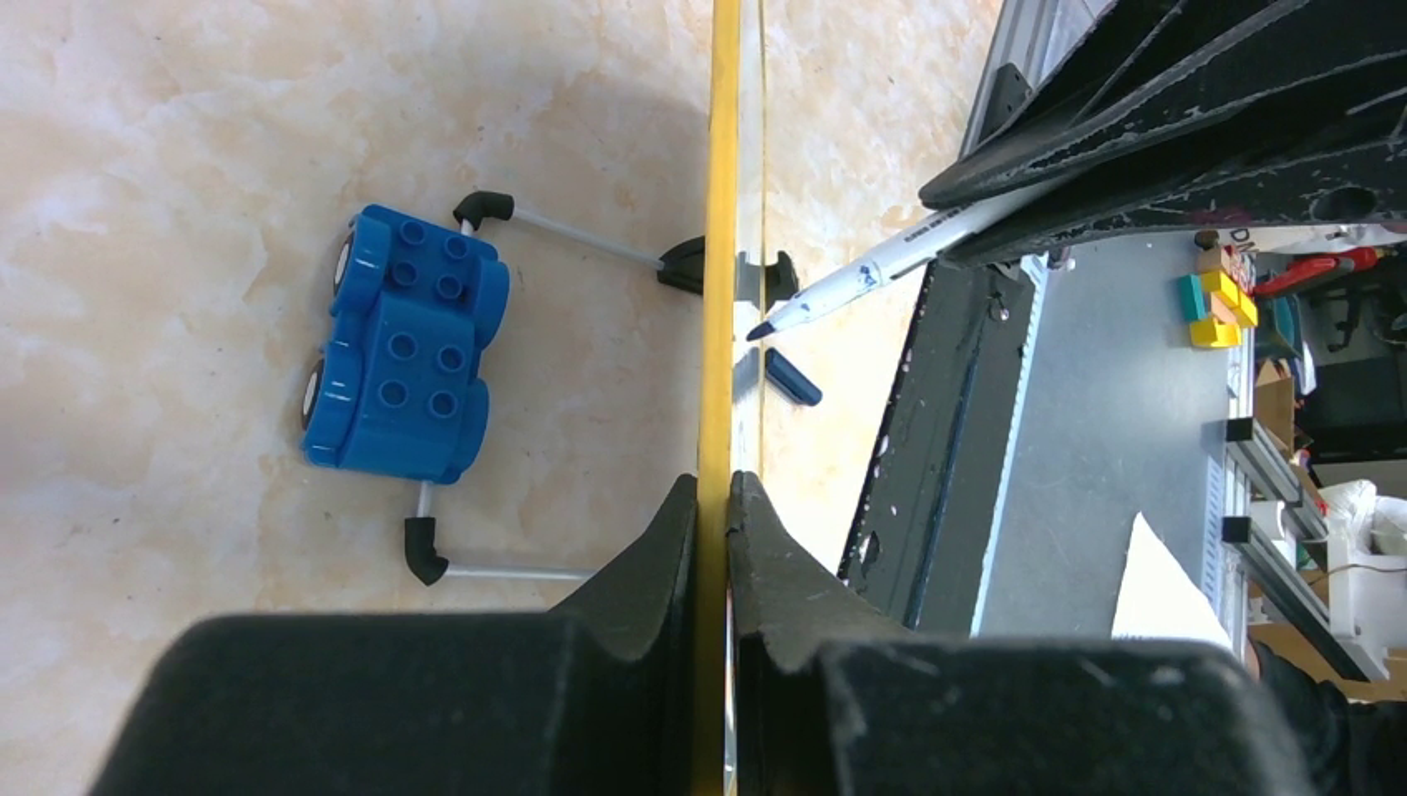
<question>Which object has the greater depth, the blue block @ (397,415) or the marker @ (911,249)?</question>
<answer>The blue block.</answer>
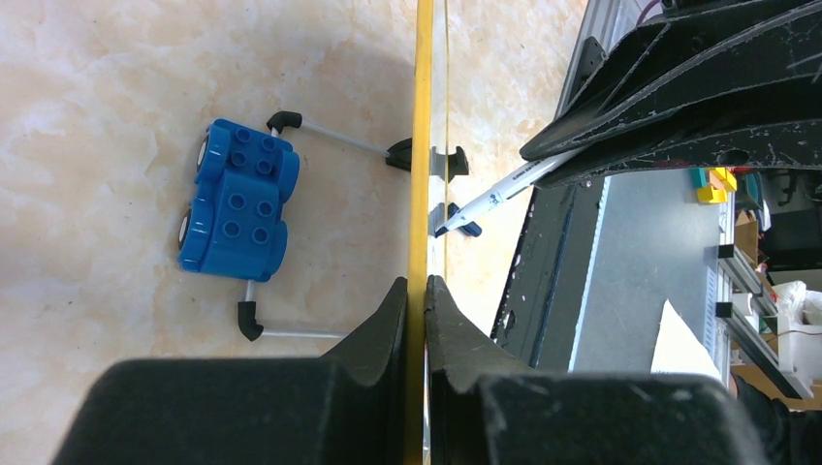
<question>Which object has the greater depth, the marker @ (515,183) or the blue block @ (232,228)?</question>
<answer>The blue block.</answer>
